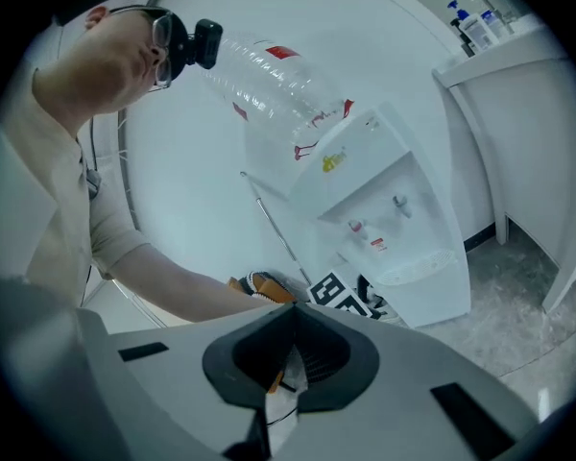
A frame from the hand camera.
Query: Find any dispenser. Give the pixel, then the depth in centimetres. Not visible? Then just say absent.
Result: [388, 225], 31.7 centimetres
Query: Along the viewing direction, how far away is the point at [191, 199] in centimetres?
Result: The depth is 101.5 centimetres.
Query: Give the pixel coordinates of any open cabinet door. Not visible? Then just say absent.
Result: absent
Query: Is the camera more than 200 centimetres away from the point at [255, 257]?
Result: No.
